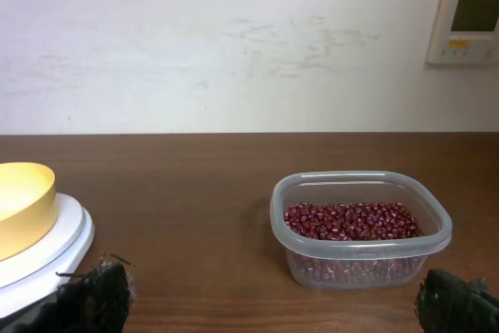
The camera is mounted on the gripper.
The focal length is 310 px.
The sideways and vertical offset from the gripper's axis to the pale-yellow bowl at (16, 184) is 28 cm to the left and 8 cm down.
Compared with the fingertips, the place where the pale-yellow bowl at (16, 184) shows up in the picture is higher.
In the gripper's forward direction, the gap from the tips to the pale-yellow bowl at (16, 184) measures 22 cm.
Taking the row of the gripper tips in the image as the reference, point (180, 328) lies below it.
